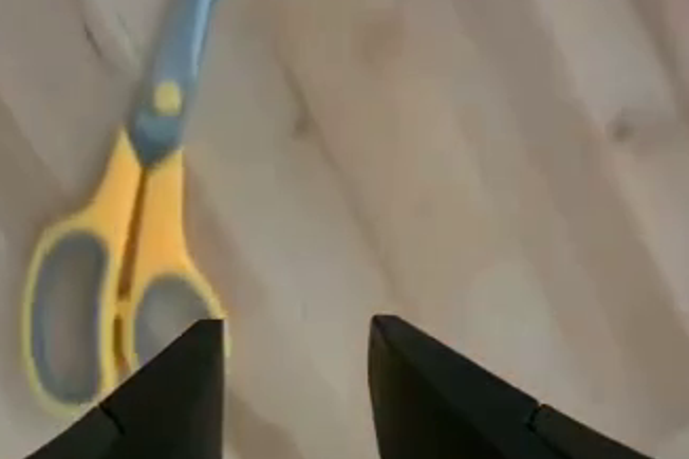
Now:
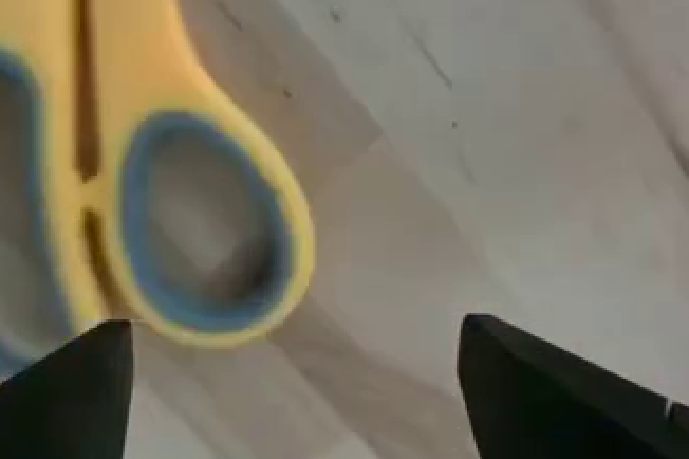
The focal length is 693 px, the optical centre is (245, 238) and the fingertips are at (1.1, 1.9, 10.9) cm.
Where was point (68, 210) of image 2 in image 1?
[109, 315]
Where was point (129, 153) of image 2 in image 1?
[145, 290]
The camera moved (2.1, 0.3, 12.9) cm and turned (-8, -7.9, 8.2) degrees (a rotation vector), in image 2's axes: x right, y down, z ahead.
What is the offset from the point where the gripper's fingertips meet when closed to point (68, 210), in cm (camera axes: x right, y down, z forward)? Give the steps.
Match in image 1: (109, 315)
Lens distortion: small
Corrected for the turn = (109, 315) rotated by (8, 7.9, -8.2) degrees = (212, 229)
Parallax in x = 212 - 68 = 144 px
Pixels from centre = 212 - 245 = -33 px
Depth = (focal length * move right - pixels from centre * move ahead) / parallax = (693 * 2.1 - (-33) * 12.9) / 144 = (1455.3 - (-425.7)) / 144 = 1881 / 144 = 13.1 cm
Right of the camera = (x - centre x) * depth / focal length = (68 - 245) * 13.1 / 693 = -3.3 cm
Down from the camera = (y - centre y) * depth / focal length = (210 - 238) * 13.1 / 693 = -0.5 cm
Offset = (right, down, depth) - fingertips = (-3.3, -0.5, 13.1) - (1.1, 1.9, 10.9) = (-4.4, -2.4, 2.2) cm
Would the fingertips close on that exact spot? no
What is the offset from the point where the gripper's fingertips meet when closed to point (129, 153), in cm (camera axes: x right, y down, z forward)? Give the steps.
Match in image 1: (145, 290)
Lens distortion: small
Corrected for the turn = (145, 290) rotated by (8, 7.9, -8.2) degrees = (243, 200)
Parallax in x = 243 - 129 = 114 px
Pixels from centre = 243 - 245 = -2 px
Depth = (focal length * move right - pixels from centre * move ahead) / parallax = (693 * 2.1 - (-2) * 12.9) / 114 = (1455.3 - (-25.8)) / 114 = 1481.1 / 114 = 13.0 cm
Right of the camera = (x - centre x) * depth / focal length = (129 - 245) * 13.0 / 693 = -2.2 cm
Down from the camera = (y - centre y) * depth / focal length = (153 - 238) * 13.0 / 693 = -1.6 cm
Offset = (right, down, depth) - fingertips = (-2.2, -1.6, 13.0) - (1.1, 1.9, 10.9) = (-3.3, -3.5, 2.1) cm
Would the fingertips close on that exact spot? no
